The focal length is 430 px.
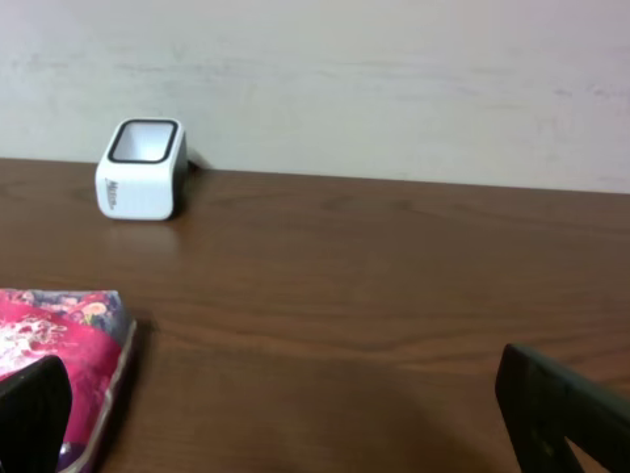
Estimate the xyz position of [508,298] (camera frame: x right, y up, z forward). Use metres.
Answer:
(0.173, -0.056, 0.400)

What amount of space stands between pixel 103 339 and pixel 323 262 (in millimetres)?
228

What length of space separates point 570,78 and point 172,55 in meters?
0.50

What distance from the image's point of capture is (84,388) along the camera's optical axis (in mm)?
225

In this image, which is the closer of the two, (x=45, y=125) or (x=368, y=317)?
(x=368, y=317)

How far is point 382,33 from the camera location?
52.6 centimetres

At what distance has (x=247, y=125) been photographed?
0.59m

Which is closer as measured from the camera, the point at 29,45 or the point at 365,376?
the point at 365,376

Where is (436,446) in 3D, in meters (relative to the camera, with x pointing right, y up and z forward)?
(0.074, -0.129, 0.269)

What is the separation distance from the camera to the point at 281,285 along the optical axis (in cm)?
39.4

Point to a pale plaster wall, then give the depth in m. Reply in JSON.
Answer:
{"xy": [383, 66], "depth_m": 0.545}

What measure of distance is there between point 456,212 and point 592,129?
21.9cm

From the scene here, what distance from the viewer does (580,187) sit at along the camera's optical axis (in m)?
0.62

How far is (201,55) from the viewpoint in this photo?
54.2 cm

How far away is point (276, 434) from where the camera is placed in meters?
0.27

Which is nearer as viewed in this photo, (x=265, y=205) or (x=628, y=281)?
(x=628, y=281)

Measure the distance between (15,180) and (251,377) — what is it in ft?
1.58

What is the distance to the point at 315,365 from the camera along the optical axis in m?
0.32
